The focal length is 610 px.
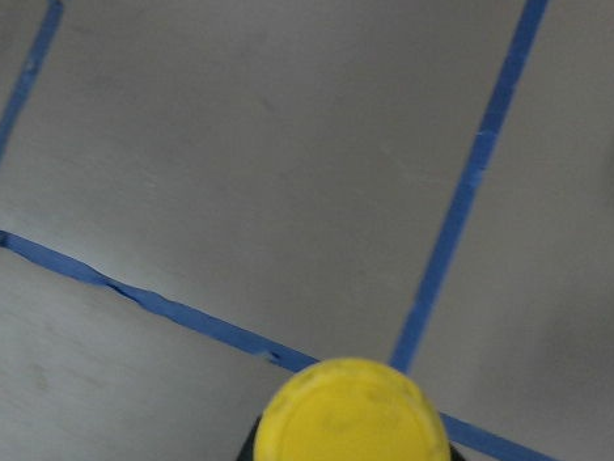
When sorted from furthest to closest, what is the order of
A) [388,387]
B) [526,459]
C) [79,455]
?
[79,455]
[526,459]
[388,387]

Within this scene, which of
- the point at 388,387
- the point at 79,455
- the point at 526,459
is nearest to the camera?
the point at 388,387

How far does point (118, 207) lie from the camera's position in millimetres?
315

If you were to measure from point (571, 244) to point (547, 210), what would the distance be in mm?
19

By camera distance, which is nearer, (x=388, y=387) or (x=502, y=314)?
(x=388, y=387)

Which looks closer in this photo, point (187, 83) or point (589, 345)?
point (589, 345)

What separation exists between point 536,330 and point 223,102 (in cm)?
19.1

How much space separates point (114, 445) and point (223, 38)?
21.5 cm

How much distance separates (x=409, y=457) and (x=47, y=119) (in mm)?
278

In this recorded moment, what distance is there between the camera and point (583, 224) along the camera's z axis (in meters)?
0.289

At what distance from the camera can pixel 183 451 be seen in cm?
29.8

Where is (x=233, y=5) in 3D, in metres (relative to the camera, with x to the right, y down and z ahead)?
(-0.039, -0.118, 0.319)

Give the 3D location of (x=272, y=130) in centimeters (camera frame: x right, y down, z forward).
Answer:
(-1.7, -5.1, 31.0)

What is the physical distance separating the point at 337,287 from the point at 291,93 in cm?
10.1

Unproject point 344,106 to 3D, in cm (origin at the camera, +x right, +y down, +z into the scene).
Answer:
(1.9, -6.2, 30.7)

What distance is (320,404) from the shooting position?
0.128m

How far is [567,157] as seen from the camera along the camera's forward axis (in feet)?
0.962

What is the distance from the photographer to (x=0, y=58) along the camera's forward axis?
33.1cm

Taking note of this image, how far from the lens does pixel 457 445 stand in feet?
0.938

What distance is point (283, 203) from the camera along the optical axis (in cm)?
30.6

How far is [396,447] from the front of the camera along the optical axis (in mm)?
124

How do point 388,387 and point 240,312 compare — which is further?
point 240,312

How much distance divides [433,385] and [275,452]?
179 mm
